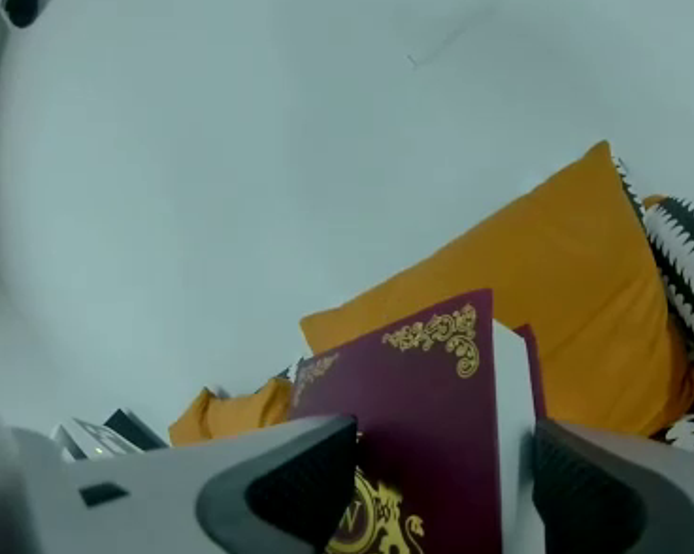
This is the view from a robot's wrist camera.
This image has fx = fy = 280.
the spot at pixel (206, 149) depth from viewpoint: 60.5cm
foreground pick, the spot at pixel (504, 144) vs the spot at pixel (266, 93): the spot at pixel (504, 144)
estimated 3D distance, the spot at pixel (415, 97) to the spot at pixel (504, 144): 16.7cm
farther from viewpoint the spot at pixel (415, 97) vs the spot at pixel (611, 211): the spot at pixel (415, 97)
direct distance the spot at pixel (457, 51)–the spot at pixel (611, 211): 34.9cm
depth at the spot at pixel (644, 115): 26.7cm
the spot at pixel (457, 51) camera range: 36.5cm
